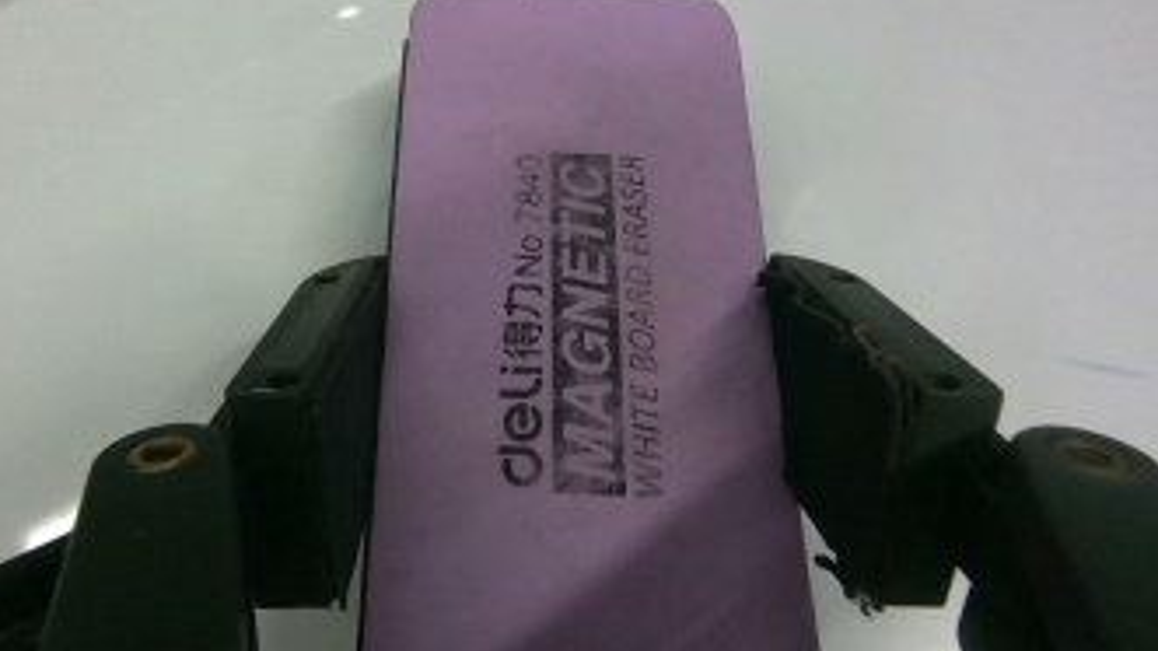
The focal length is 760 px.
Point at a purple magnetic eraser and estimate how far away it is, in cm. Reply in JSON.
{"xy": [589, 579], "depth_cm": 7.7}
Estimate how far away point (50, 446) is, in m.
0.12
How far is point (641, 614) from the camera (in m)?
0.07
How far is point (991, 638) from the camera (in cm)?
6.3
